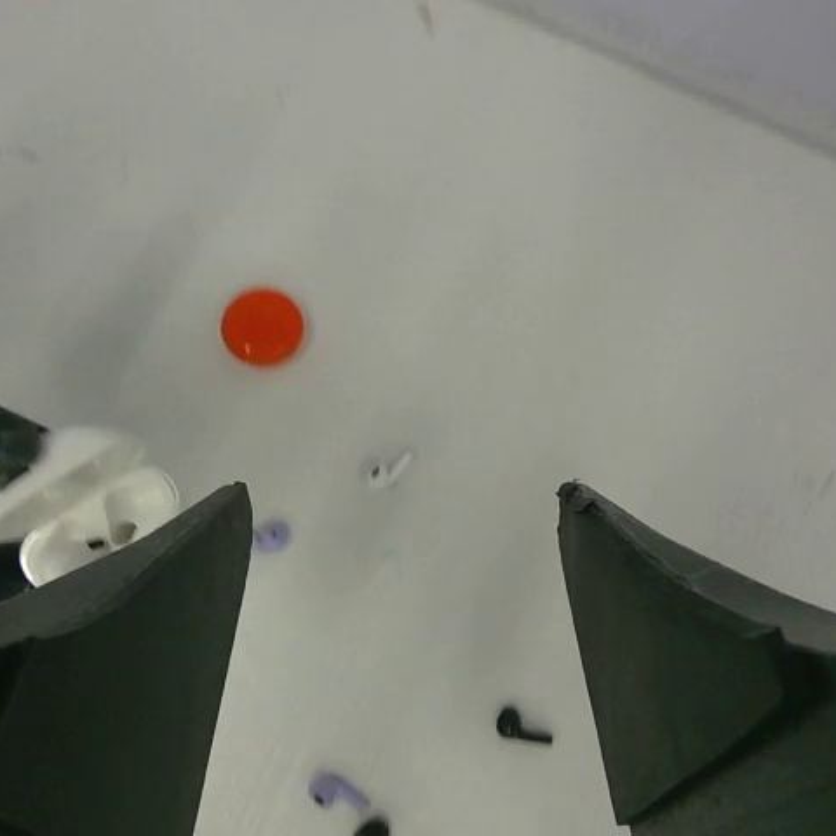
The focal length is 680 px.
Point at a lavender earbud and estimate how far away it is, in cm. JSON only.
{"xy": [330, 784], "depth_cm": 35.3}
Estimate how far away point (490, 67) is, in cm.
48.5
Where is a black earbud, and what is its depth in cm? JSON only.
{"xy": [511, 727], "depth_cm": 36.5}
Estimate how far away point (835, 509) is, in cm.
41.6
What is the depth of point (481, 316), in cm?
43.4
